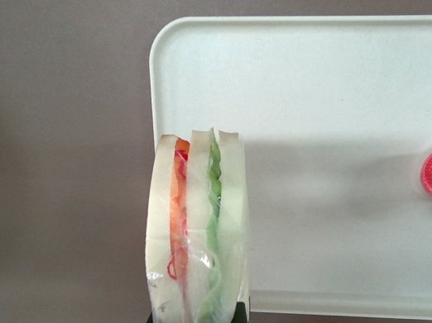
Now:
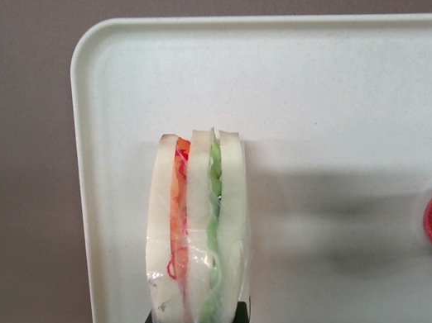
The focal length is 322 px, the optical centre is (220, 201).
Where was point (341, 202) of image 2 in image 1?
[359, 161]
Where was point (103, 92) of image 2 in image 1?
[172, 76]
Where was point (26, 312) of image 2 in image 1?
[102, 257]
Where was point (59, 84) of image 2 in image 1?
[134, 69]
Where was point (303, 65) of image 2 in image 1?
[334, 54]
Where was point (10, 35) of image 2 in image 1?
[93, 29]
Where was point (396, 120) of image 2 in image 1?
[404, 97]
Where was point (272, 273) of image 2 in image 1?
[304, 218]
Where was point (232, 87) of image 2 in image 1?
[278, 72]
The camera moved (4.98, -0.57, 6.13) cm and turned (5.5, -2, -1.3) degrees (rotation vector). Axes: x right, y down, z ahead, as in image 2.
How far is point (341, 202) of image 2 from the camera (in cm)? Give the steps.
Match in image 1: (359, 161)
Lens distortion: small
Without the rotation = (359, 161) rotated by (-5.5, 2, 1.3) degrees = (372, 195)
Parallax in x = 372 − 341 = 31 px
Pixels from centre = 372 − 220 = 152 px
Depth = (focal length × move right − pixels from centre × move ahead) ÷ parallax = (322 × 4.98 − 152 × 6.13) ÷ 31 = (1603.56 − 931.76) ÷ 31 = 671.8 ÷ 31 = 21.7 cm
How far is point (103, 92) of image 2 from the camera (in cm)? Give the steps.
Match in image 1: (172, 76)
Lens distortion: small
Without the rotation = (172, 76) rotated by (-5.5, 2, 1.3) degrees = (187, 110)
Parallax in x = 187 − 103 = 84 px
Pixels from centre = 187 − 220 = -33 px
Depth = (focal length × move right − pixels from centre × move ahead) ÷ parallax = (322 × 4.98 − (-33) × 6.13) ÷ 84 = (1603.56 − (-202.29)) ÷ 84 = 1805.85 ÷ 84 = 21.5 cm
